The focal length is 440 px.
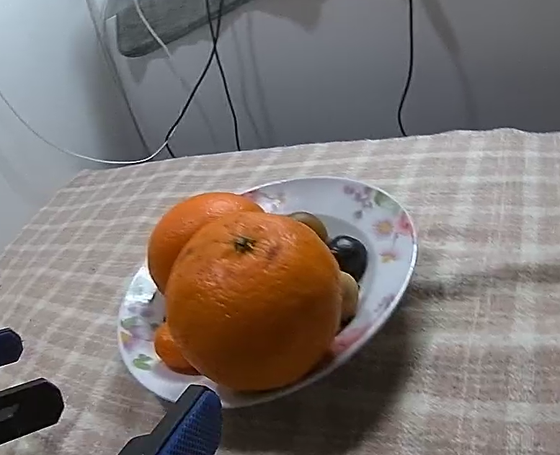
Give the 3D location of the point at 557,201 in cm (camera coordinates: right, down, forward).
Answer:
(18.4, -2.1, 25.7)

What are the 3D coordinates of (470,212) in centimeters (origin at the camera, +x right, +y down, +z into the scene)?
(12.5, -1.1, 27.5)

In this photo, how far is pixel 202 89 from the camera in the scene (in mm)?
647

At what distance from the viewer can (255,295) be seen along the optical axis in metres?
0.154

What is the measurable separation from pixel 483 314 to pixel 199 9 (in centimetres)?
53.7

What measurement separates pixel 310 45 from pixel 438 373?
1.506ft

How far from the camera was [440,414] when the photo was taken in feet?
0.555

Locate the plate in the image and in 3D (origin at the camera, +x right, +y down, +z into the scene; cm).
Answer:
(390, 238), at (6.0, 0.6, 23.8)

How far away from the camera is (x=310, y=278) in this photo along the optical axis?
0.531ft

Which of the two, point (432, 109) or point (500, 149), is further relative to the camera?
point (432, 109)

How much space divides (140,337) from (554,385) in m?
0.214

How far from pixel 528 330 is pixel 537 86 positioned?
1.226 feet

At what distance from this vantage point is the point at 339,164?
15.04 inches

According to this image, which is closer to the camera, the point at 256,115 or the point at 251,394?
the point at 251,394

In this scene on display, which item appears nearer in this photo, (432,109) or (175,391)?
(175,391)

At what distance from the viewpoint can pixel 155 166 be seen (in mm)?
523

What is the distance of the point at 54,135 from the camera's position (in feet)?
1.976

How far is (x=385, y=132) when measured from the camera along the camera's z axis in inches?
22.10
